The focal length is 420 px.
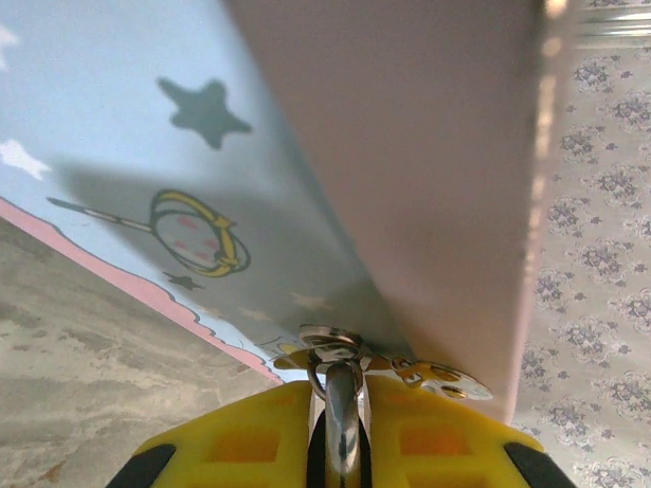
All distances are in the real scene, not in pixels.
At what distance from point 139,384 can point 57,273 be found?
4.2 cm

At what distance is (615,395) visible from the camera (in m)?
0.55

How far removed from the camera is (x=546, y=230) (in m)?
0.63

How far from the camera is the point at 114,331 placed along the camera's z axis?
107 millimetres

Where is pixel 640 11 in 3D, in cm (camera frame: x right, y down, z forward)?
(45.4, -33.5, 58.8)

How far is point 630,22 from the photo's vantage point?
1.976 feet

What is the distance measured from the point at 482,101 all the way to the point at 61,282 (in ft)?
0.31

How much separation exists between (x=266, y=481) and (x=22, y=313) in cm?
6.6

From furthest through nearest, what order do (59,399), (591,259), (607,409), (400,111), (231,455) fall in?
(591,259) > (607,409) > (59,399) > (231,455) > (400,111)

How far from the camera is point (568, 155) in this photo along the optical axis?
0.64m

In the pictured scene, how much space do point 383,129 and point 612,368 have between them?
672 mm

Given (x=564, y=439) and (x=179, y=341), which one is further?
(x=564, y=439)

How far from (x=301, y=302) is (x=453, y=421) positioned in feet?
0.11

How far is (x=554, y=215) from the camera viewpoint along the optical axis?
2.066 feet

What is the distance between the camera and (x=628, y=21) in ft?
1.98

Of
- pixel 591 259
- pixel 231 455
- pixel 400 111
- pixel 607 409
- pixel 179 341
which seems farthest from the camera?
pixel 591 259

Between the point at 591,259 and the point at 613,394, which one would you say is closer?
the point at 613,394

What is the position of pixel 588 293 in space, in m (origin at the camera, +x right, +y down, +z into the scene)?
(0.379, 0.072, 0.590)

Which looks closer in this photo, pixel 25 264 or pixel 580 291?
pixel 25 264

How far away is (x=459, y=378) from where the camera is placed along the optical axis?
0.09 m

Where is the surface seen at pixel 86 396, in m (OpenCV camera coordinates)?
(-0.060, 0.038, 0.104)

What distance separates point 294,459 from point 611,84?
30.43 inches

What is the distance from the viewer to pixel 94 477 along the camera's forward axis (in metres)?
0.11
